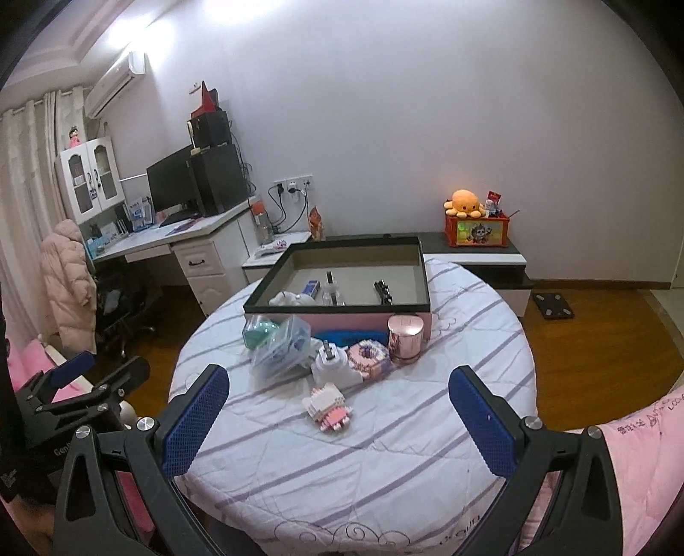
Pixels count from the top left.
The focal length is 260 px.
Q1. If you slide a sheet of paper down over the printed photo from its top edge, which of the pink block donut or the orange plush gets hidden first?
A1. The orange plush

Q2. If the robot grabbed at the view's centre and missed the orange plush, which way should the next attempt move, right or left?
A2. Right

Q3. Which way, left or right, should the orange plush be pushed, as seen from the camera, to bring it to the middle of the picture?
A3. Left

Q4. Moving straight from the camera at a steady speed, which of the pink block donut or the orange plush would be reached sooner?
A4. The pink block donut

